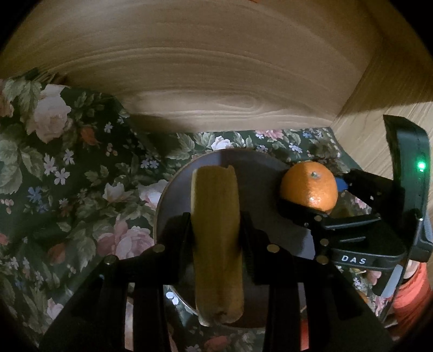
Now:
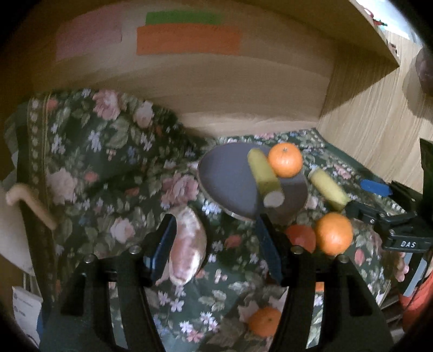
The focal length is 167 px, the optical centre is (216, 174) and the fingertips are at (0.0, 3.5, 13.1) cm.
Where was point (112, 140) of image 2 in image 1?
[2, 183]
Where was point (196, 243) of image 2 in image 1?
out of view
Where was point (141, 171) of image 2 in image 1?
[64, 216]
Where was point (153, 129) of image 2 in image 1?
[74, 136]
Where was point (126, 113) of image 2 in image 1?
[13, 121]
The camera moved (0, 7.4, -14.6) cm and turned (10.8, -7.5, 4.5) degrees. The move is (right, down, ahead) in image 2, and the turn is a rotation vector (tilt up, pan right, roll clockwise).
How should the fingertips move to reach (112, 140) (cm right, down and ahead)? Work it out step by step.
Same point in image 1: (2, 183)
Lens distortion: too large to triangulate
Depth ~ 20.0 cm
Right of the camera ~ -14.8 cm
Down from the camera ~ -4.8 cm
Offset = (right, down, depth) - fingertips = (-14.8, -4.8, 20.0) - (0.0, 3.5, 13.1) = (-14.8, -8.3, 6.9) cm
Is that point where the fingertips would close? no
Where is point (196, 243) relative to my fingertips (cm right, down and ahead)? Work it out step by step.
Same point in image 1: out of view, so can't triangulate
Depth ~ 17.4 cm
Right of the camera ~ -2.2 cm
Down from the camera ~ 7.7 cm
Offset = (right, down, depth) - fingertips = (-2.2, 7.7, 17.4) - (0.0, 3.5, 13.1) = (-2.2, 4.2, 4.3) cm
Is that point where the fingertips would close? no
